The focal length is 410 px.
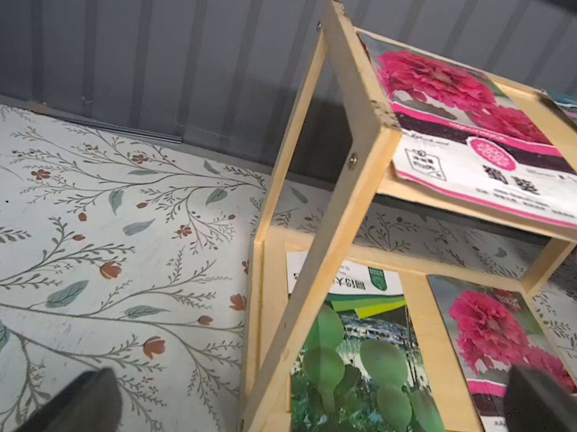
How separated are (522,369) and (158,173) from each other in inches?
15.87

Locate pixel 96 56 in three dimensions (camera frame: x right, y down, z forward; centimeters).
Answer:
(-22.0, -17.3, 46.4)

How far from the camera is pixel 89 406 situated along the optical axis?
9.3 centimetres

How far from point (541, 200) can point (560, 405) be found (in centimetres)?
10.5

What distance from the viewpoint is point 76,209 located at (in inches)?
14.88

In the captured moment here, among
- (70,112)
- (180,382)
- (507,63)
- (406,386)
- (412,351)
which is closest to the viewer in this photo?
(180,382)

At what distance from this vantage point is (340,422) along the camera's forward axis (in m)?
0.289

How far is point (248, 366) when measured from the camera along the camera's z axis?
0.301m

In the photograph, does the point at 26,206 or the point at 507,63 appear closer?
the point at 26,206

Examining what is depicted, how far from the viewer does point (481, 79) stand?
25.9 centimetres

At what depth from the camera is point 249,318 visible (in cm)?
33.6

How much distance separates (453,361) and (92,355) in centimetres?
27.2

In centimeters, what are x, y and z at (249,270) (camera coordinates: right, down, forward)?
(-3.4, 4.3, 38.3)

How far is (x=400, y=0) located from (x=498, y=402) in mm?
368

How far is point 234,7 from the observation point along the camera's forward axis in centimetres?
42.8

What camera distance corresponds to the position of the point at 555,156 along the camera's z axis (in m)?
0.203

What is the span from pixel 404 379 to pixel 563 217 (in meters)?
0.201

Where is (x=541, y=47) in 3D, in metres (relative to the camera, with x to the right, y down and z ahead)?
(0.296, -0.185, 0.448)

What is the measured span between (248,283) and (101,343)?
119mm

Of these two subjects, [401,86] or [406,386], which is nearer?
[401,86]

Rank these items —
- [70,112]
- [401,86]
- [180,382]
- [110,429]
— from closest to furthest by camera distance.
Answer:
[110,429], [401,86], [180,382], [70,112]

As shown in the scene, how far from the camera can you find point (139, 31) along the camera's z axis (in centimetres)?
44.5

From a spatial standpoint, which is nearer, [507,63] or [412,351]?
[412,351]
